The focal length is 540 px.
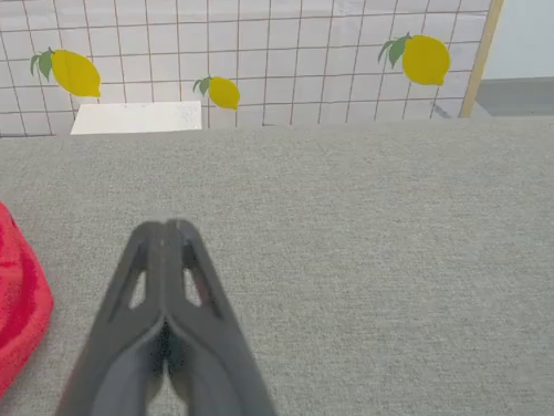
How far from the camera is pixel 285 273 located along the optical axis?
1.030 ft

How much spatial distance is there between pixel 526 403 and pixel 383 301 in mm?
75

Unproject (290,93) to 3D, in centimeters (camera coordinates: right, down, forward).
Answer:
(1.9, -20.3, 97.7)

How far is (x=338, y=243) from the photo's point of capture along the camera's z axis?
1.108ft

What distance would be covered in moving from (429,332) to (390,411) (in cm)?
5.2

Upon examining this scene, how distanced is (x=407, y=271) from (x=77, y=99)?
765 mm

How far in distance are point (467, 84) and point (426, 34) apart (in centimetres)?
12.5

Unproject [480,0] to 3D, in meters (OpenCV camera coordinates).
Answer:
(0.307, -0.324, 0.925)

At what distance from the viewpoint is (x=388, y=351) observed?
279 mm

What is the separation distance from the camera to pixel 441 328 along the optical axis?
29.4 cm

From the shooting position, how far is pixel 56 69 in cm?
87.9

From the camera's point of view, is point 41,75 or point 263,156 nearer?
point 263,156

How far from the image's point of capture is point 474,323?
29.8 cm

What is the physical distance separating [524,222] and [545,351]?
0.10m

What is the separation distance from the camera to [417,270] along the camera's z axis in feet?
1.07

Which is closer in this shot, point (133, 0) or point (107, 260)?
point (107, 260)

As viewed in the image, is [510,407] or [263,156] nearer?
[510,407]

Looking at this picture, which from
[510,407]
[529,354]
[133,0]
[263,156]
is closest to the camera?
[510,407]

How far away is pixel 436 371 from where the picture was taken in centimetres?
27.3

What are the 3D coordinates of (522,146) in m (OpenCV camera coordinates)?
(0.176, -0.046, 0.450)

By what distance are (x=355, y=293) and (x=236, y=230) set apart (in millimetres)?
80

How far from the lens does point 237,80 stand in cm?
94.5

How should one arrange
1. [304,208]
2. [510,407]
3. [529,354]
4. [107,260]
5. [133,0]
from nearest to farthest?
1. [510,407]
2. [529,354]
3. [107,260]
4. [304,208]
5. [133,0]
